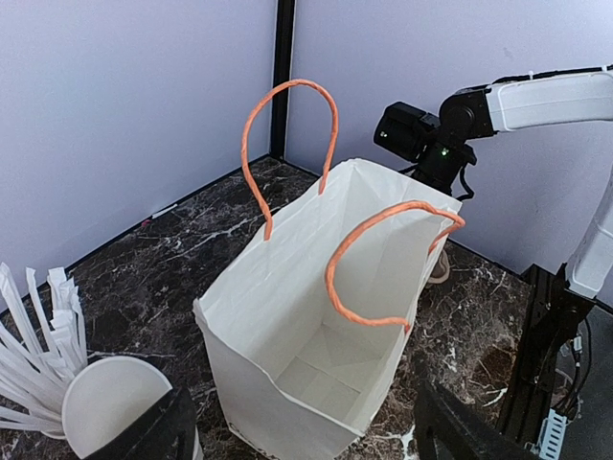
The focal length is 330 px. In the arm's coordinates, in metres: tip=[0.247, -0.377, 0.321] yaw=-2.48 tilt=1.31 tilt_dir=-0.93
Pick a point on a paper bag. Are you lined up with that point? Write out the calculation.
Paper bag: pixel (279, 317)
Where the gripper would land if lowered vertically: below the image
Gap right in the image ≈ -0.010 m
Gap up in the image ≈ 0.153 m
Image right, in the arm's axes = (cos(yaw), sin(yaw)) = (cos(-2.48), sin(-2.48)) = (-0.789, -0.614)
Image up, in the arm's axes = (-sin(yaw), cos(yaw)) = (0.614, -0.789)
Move = gap right · image right + gap up · image up = -0.010 · (-0.789, -0.614) + 0.153 · (0.614, -0.789) = (0.102, -0.115) m
Target = tip + move = (0.247, -0.377) + (0.102, -0.115) = (0.349, -0.492) m
Length of the move = √(0.102² + (-0.115)²) = 0.154 m
Lined up (within 0.02 m)? 0.154 ≥ 0.02, so no
